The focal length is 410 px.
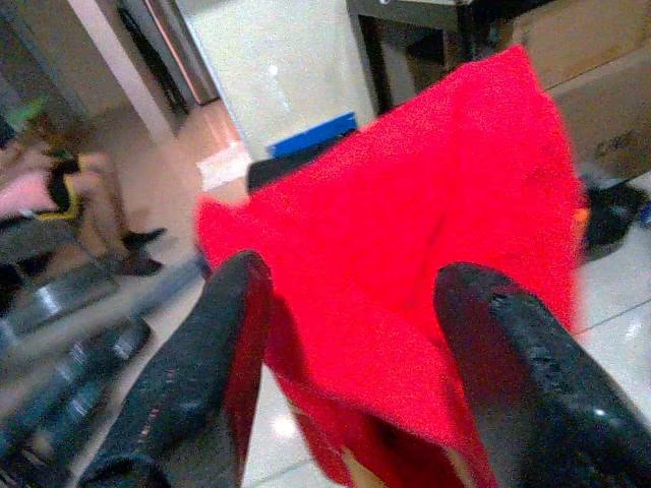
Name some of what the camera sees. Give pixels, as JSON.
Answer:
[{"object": "red cloth", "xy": [408, 255]}]

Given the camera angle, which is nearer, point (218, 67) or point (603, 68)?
point (603, 68)

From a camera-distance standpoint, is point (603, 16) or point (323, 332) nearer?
point (323, 332)

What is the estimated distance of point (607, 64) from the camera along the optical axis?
969 millimetres

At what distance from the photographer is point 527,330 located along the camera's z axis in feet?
0.225

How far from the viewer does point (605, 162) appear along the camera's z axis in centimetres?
104.7

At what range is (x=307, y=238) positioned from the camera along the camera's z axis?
0.432ft

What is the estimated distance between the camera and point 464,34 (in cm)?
89.1

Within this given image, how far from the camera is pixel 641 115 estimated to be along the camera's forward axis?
3.269 ft

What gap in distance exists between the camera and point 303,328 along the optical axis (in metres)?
0.110

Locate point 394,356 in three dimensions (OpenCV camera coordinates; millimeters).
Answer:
(17, 29, 104)

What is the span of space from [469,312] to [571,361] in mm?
23

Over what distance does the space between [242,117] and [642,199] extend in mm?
1191

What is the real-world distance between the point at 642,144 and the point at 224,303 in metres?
1.294

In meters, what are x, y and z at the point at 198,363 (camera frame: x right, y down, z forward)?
(-0.019, 0.019, 0.062)

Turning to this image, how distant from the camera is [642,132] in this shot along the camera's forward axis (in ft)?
3.348

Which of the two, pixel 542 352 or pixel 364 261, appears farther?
pixel 364 261

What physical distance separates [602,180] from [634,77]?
0.241 metres
